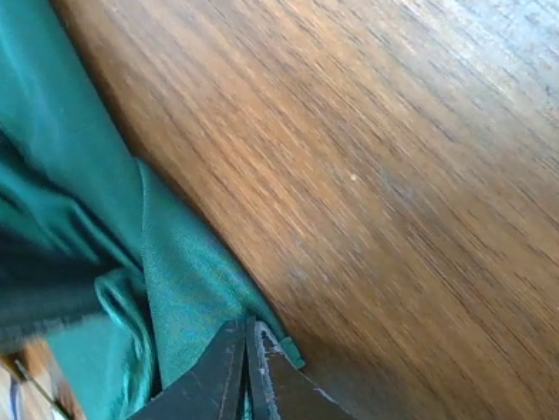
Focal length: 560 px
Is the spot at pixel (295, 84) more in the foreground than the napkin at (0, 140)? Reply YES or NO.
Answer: YES
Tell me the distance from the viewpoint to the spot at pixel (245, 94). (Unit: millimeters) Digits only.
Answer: 133
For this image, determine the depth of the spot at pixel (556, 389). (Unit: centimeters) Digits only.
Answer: 9.8
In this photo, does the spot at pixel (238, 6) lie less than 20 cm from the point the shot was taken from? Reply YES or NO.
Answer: YES
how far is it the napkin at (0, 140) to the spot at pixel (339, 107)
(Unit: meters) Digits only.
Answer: 0.145
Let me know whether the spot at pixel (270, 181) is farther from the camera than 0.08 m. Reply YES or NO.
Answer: YES
